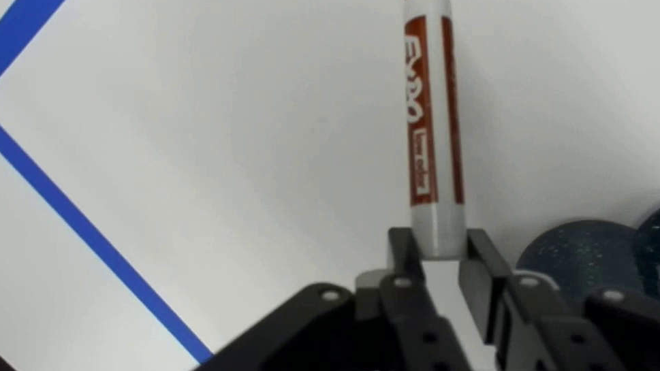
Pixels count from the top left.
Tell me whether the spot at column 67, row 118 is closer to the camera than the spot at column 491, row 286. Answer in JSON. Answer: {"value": false}
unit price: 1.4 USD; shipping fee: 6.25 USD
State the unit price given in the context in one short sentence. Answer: The unit price is 1.4 USD.
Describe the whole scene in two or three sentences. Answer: A black gripper holds the end of a white Expo marker with a reddish-brown label above a pale surface. Blue stripes cross the surface on the left, and dark rounded objects sit at the lower right.
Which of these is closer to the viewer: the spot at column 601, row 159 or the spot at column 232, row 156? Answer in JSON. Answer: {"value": "spot at column 601, row 159"}
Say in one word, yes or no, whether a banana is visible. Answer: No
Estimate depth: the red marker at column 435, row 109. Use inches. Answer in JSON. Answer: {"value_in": 6.3}
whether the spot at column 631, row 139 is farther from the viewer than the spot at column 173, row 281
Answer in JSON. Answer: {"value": false}
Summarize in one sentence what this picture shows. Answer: A black robotic-style gripper is grasping an Expo marker over a white surface with blue stripes.
